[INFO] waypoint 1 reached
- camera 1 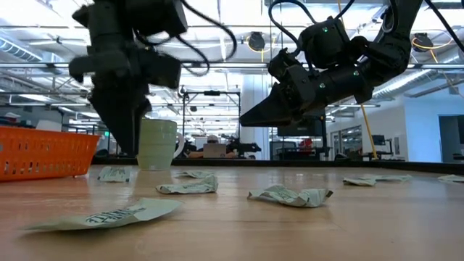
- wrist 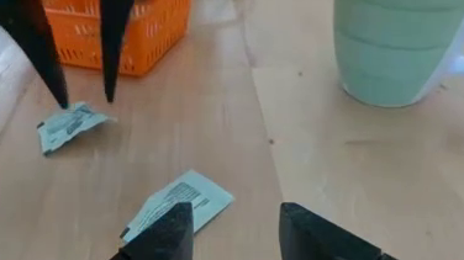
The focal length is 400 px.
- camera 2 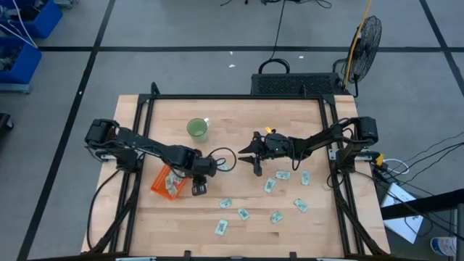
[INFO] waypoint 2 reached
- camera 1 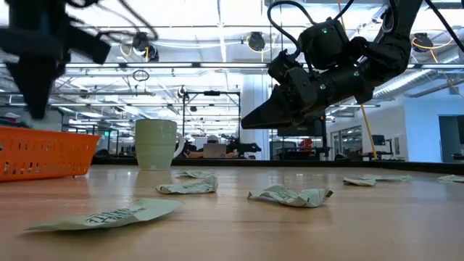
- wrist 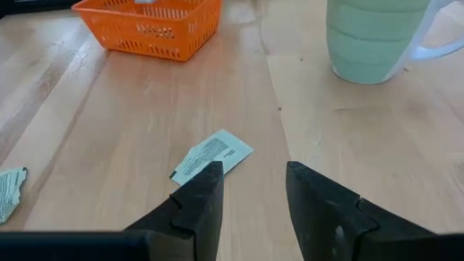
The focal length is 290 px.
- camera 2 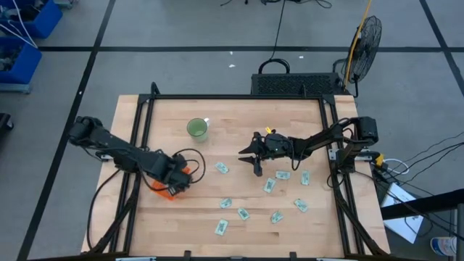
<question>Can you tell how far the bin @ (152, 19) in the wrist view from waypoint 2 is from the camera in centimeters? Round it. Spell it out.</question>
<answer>twenty-nine centimetres</answer>
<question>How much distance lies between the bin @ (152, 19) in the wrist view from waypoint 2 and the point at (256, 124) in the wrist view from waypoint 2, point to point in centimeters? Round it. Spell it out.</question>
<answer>sixteen centimetres</answer>
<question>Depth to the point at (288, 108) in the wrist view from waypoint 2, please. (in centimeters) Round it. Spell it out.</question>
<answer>twenty-six centimetres</answer>
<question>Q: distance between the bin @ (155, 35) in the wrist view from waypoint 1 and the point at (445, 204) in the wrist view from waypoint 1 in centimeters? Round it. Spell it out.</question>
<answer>twenty-three centimetres</answer>
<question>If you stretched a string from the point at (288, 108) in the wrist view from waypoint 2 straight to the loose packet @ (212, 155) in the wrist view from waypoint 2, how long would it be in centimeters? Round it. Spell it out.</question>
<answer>eight centimetres</answer>
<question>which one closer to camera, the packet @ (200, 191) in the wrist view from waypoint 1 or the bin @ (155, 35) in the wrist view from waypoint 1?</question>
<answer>the packet</answer>
